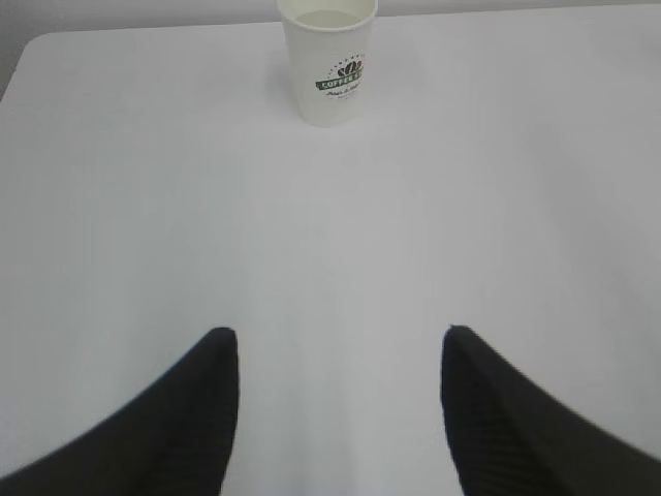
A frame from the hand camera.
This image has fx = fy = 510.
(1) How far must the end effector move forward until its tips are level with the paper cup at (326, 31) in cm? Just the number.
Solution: 33.7
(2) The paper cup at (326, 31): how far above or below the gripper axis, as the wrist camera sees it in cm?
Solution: up 7.5
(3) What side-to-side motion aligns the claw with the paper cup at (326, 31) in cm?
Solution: left 0.7
